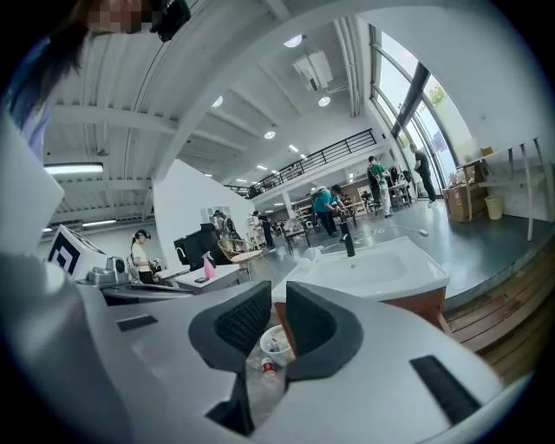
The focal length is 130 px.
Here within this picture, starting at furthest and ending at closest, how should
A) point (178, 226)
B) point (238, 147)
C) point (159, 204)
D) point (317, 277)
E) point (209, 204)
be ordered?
point (238, 147)
point (209, 204)
point (178, 226)
point (159, 204)
point (317, 277)

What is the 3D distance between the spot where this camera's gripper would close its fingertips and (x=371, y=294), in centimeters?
36.7

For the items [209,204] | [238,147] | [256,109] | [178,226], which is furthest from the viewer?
[238,147]

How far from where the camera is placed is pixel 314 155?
629.0cm

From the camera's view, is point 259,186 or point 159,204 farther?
point 259,186

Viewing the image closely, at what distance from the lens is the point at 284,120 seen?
234.84 inches

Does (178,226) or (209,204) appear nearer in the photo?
(178,226)

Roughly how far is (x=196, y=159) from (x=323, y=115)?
7.410 meters

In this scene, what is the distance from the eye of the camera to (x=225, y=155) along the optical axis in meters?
7.441

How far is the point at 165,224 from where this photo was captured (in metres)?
2.330

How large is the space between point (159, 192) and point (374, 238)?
449.9cm

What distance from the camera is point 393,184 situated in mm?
3635

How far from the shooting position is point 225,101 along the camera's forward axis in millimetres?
4023

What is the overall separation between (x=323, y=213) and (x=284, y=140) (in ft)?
18.250

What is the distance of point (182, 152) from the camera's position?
5.626m

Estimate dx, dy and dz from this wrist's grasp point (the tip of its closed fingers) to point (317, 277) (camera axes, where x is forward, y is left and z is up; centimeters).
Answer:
(46.4, -18.9, -22.7)

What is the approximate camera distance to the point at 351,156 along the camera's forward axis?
5115mm

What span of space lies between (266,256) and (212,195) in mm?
2860

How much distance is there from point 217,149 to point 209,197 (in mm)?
4194

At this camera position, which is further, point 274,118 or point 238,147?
point 238,147

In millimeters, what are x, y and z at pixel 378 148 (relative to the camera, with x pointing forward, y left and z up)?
(4399, -4225, 2956)

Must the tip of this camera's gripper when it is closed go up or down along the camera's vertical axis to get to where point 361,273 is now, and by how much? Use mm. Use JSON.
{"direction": "down", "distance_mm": 190}

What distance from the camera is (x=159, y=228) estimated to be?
6.997 ft

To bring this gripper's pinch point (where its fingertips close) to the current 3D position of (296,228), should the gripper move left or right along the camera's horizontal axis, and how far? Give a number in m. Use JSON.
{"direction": "right", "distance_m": 0.425}

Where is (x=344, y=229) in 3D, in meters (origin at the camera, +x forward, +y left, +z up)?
(0.613, -0.328, -0.056)

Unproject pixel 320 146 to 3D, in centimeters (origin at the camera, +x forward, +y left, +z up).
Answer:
(603.3, -210.8, 367.6)

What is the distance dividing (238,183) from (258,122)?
164.93 inches
